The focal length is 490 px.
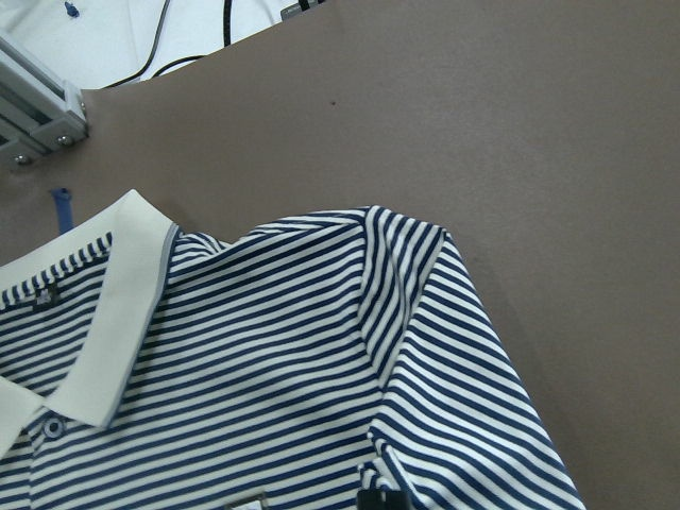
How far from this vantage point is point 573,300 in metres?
0.227

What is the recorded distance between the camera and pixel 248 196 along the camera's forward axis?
289 millimetres

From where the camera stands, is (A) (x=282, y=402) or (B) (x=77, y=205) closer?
(A) (x=282, y=402)

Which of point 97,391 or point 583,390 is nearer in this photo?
point 583,390

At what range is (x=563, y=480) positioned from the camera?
0.551ft

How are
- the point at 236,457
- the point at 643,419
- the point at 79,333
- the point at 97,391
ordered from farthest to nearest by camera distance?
1. the point at 79,333
2. the point at 97,391
3. the point at 236,457
4. the point at 643,419

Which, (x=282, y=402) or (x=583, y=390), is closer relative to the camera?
(x=583, y=390)

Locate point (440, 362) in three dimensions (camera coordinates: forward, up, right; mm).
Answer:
(192, -43, 39)

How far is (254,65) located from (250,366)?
0.194 metres

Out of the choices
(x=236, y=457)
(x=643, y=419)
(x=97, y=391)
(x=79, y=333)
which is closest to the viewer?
(x=643, y=419)

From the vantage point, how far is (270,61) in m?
0.318

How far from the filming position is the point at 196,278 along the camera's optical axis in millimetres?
266

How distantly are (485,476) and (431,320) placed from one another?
60 millimetres

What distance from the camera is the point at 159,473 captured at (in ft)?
0.792

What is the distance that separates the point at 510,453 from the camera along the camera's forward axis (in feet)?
0.566

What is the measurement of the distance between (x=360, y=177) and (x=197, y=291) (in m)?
0.109

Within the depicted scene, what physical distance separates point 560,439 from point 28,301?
0.294m

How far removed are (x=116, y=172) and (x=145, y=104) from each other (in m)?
0.051

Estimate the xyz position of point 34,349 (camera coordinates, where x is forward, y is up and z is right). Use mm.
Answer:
(284, -55, -178)

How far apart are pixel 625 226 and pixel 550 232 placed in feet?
0.108

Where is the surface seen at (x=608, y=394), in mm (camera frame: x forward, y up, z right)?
(211, -61, 115)

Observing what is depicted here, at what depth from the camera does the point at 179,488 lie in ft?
0.778

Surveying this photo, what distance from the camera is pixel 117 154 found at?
321 mm
